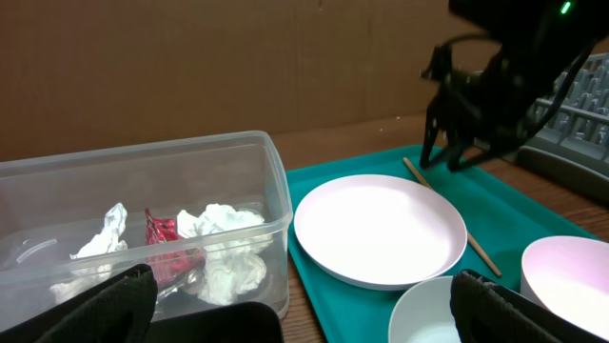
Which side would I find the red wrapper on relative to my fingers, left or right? left
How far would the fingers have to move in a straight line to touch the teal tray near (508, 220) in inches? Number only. 14.4
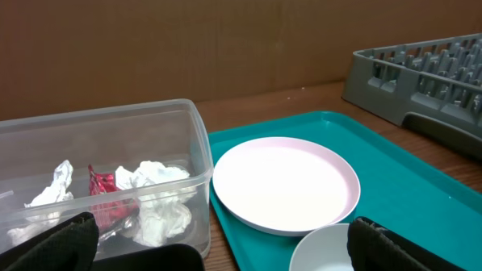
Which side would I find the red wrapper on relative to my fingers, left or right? left
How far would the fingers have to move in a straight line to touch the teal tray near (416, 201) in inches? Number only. 13.2
